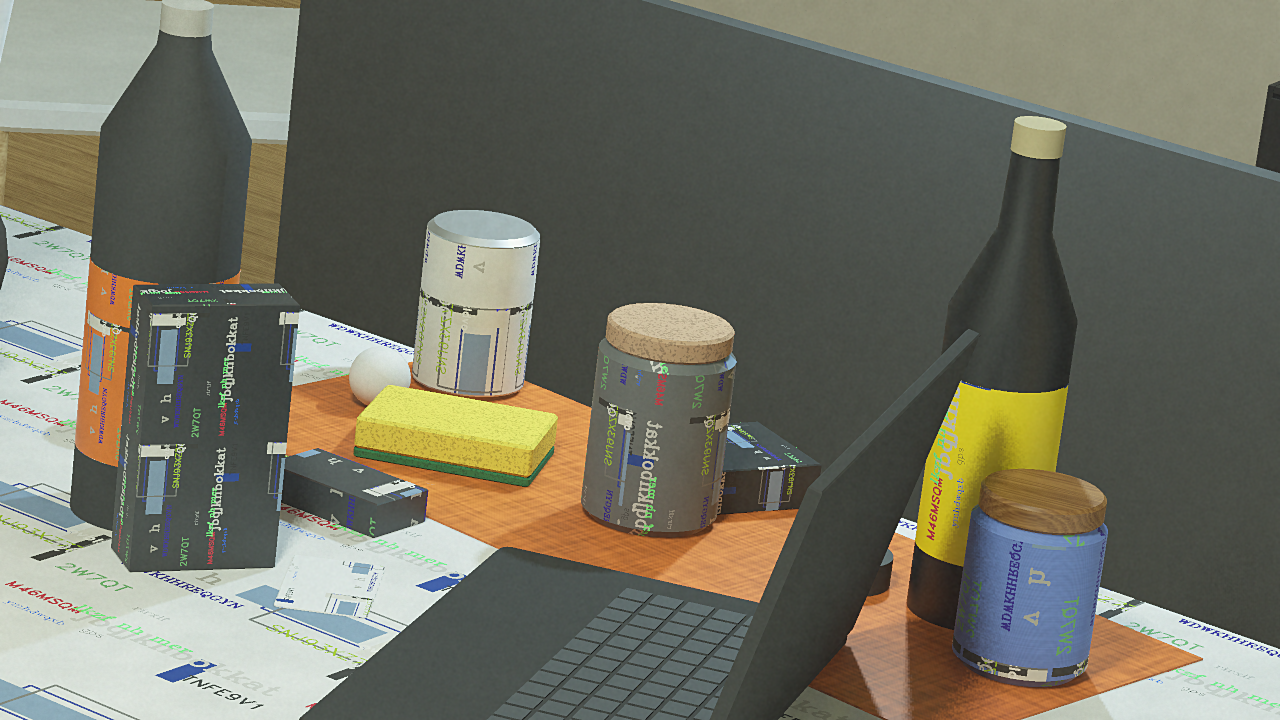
The distance from the camera to the laptop at (656, 630) comes out to 2.63 m.
The distance from the camera to the can at (475, 304) comes out to 3.00 m.
The distance from the camera to the point at (205, 654) comes out to 2.55 m.
The distance from the camera to the jar at (1031, 578) comes out to 2.62 m.
